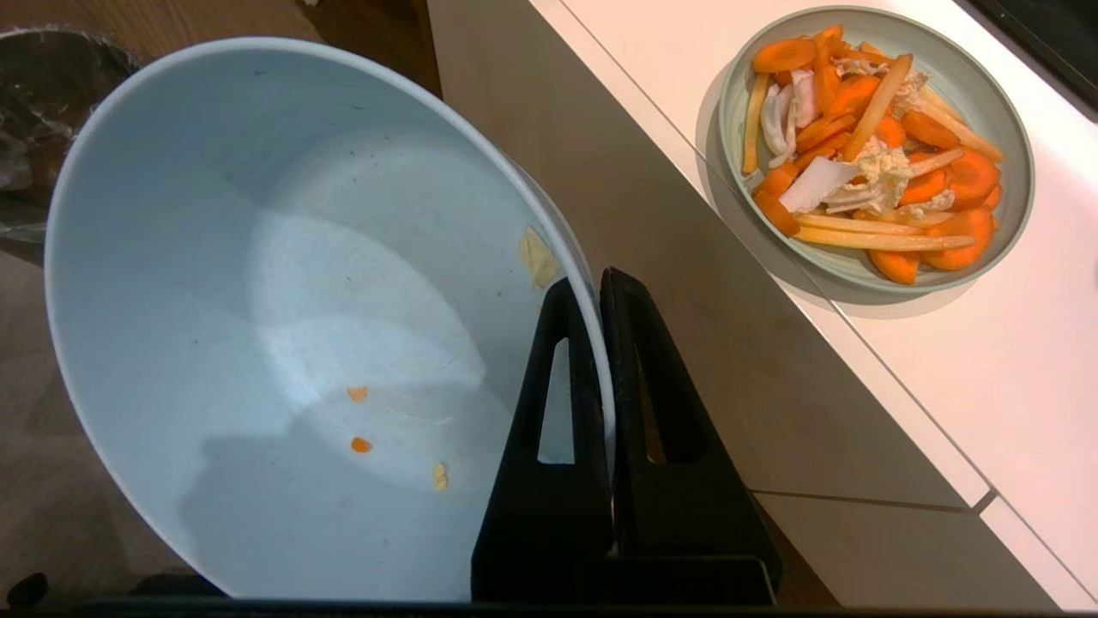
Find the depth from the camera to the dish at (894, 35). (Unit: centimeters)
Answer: 35.9 centimeters
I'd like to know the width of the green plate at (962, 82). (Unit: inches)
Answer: 7.8 inches
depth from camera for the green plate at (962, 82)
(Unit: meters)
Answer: 0.356 meters
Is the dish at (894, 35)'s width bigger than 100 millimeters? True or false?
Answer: True
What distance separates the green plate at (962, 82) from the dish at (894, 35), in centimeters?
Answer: 5.4 centimeters
